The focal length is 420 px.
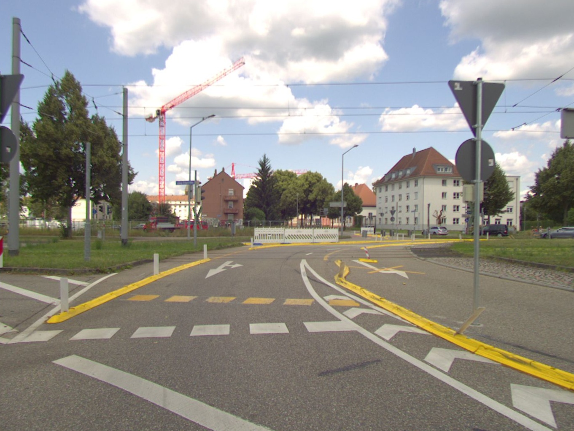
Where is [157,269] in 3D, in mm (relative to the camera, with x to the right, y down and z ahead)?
(-3799, 1554, 12118)

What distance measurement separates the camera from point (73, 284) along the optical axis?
9.33 m

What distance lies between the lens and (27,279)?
10.0 meters

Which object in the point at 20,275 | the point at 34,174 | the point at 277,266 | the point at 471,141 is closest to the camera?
the point at 471,141

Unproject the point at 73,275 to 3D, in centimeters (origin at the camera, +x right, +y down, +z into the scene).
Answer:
(-557, 151, 1064)

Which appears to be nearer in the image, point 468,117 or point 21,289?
point 468,117

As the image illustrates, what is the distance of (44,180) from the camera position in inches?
1484

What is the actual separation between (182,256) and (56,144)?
81.7 feet

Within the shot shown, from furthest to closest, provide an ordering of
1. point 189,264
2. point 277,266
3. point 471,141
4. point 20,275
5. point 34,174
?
point 34,174 → point 189,264 → point 277,266 → point 20,275 → point 471,141

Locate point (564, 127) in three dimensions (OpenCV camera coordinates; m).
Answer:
(7.15, -2.20, 11.33)

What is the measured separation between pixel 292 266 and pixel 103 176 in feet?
97.9

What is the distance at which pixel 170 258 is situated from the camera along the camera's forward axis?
16878 mm

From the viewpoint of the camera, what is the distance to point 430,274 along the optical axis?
10.8m

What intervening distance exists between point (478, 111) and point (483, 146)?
1.51ft

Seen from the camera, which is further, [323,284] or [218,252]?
[218,252]

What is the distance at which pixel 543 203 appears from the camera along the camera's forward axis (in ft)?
182

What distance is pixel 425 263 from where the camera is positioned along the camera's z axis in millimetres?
13506

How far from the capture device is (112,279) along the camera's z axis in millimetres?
10043

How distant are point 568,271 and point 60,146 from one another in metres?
37.4

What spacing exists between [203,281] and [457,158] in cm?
612

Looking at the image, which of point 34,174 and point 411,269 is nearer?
point 411,269

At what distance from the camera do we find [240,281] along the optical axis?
9494 millimetres

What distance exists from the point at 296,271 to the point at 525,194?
56637 millimetres
